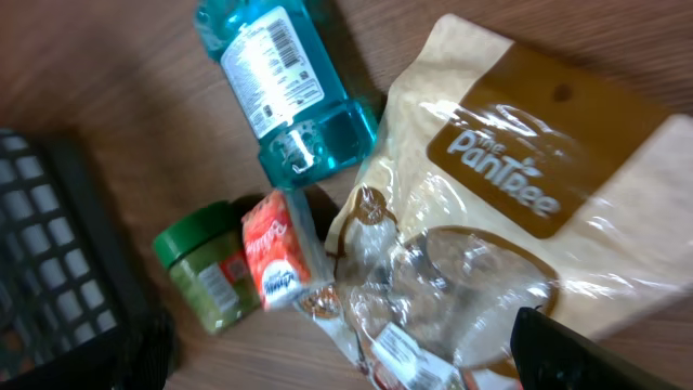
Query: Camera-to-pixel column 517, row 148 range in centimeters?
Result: 15.6 cm
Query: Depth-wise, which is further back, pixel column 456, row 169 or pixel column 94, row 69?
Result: Pixel column 94, row 69
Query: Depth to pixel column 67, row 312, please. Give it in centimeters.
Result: 33.8 cm
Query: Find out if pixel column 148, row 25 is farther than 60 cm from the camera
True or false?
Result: False
